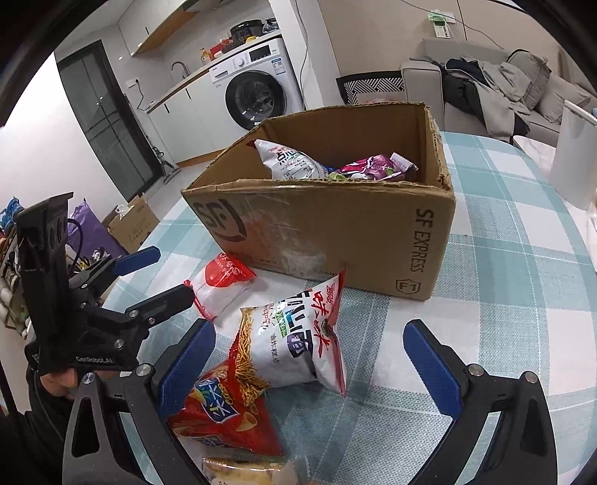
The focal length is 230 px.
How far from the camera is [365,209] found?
0.415 feet

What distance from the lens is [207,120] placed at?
1.797 meters

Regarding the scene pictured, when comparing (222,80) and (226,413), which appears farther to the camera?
(222,80)

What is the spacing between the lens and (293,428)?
14.2 cm

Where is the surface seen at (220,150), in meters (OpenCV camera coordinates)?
(-0.934, -1.144, 2.102)

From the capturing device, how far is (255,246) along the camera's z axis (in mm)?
215

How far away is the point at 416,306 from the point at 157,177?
10.502ft

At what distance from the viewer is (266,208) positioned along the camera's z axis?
0.528 feet

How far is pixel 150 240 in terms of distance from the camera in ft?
1.304

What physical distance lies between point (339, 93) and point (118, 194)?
2080mm

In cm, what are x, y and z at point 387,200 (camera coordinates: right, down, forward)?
(4.2, -3.1, 11.5)

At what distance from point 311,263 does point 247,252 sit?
74 millimetres

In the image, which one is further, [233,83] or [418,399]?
[233,83]

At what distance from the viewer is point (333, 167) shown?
30.1cm

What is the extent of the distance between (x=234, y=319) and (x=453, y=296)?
0.703 ft

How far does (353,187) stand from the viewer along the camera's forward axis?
11.9 centimetres

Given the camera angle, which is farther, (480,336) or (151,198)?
(151,198)

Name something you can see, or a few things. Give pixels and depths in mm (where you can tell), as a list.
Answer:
- white noodle snack bag (295, 336): 131 mm
- white bin (575, 164)
- pale packet (246, 470)
- red chip bag (224, 414): 117 mm
